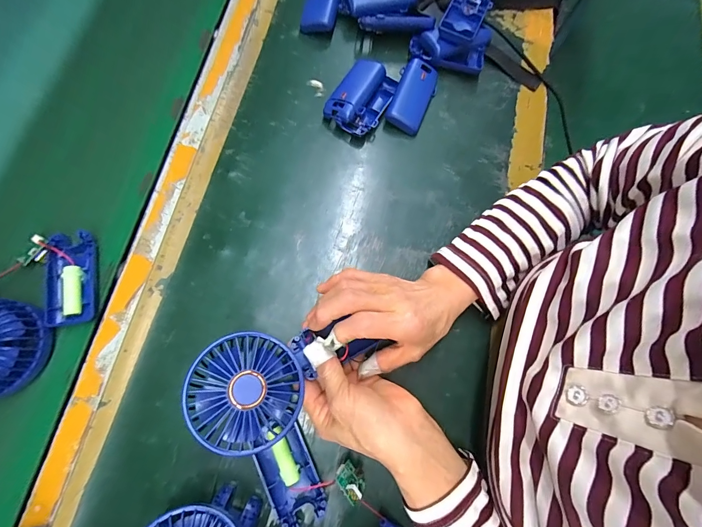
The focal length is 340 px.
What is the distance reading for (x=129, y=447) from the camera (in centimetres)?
31.0

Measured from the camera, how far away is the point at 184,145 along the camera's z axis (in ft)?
1.278

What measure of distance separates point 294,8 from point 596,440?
56.9 cm

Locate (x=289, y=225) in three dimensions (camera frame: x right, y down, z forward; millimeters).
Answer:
(-68, -42, 375)

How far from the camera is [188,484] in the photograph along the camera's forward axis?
0.306 meters

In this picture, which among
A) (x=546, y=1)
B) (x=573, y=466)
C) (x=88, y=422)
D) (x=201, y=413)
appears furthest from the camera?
(x=546, y=1)

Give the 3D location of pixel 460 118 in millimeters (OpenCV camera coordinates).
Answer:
(137, -181, 428)

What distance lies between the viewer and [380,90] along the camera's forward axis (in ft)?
1.396

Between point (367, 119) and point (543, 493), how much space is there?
15.19 inches

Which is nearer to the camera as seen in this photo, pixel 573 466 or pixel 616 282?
pixel 573 466

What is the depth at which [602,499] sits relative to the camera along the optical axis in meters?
0.183

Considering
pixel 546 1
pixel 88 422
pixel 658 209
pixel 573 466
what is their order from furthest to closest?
pixel 546 1, pixel 88 422, pixel 658 209, pixel 573 466

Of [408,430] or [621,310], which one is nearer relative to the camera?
[621,310]

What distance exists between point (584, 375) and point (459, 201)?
22.8 centimetres

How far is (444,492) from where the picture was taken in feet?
0.807

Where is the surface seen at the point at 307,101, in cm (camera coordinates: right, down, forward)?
(-5.4, -19.9, 42.1)

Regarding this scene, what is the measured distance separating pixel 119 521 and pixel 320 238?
30.6 cm

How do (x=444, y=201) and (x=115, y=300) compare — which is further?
(x=444, y=201)

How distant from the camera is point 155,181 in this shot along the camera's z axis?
15.07 inches

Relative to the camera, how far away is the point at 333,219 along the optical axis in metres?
0.381

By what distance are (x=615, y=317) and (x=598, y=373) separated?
0.037m

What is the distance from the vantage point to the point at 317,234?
374 millimetres

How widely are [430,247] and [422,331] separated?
0.124 metres
